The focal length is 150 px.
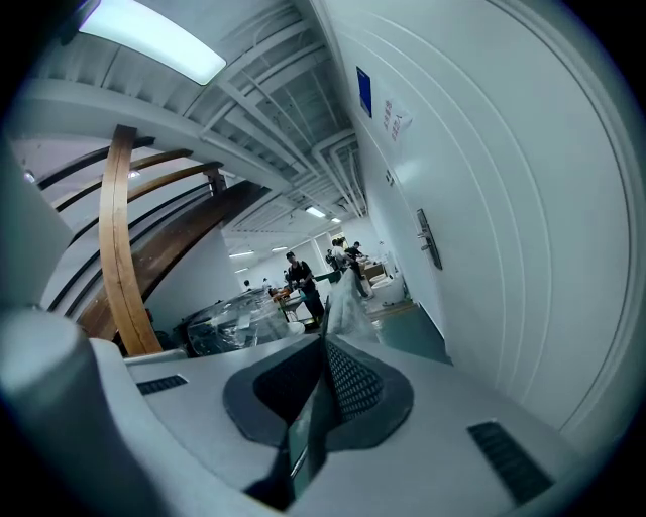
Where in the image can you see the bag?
[348, 302]

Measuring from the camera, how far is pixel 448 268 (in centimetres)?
60.4

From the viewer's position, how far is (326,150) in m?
1.542

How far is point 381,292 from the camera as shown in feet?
9.297

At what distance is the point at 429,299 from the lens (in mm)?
1215

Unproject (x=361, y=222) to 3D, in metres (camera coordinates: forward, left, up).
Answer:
(4.205, -1.049, 1.033)

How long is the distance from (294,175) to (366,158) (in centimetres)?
107.6

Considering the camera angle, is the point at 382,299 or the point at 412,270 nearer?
the point at 412,270

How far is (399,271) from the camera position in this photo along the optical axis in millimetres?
2812

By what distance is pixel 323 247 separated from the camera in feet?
14.418

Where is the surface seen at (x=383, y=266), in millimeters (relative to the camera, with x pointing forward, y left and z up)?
(3643, -1441, -176)

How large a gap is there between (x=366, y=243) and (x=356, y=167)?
94.26 inches

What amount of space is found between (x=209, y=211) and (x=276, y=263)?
3.345 meters

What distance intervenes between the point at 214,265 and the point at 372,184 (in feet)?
8.755

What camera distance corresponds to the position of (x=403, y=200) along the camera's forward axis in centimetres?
95.7

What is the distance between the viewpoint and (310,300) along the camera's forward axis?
2743 millimetres

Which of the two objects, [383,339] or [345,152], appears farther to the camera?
[345,152]

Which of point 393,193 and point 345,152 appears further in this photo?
point 345,152
